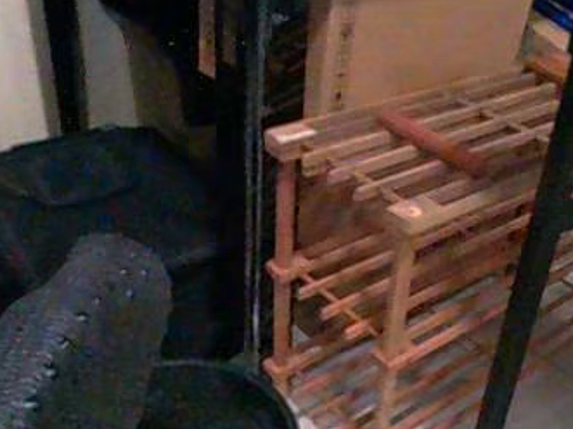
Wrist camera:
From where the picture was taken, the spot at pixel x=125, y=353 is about 8.8 centimeters away.
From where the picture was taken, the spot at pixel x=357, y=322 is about 84.0 centimeters away.
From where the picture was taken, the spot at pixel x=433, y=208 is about 70.2 centimeters away.
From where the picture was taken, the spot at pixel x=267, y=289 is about 99.5 centimeters away.
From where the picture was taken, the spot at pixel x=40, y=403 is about 6.9 centimeters away.
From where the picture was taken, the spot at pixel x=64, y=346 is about 7.5 centimeters away.
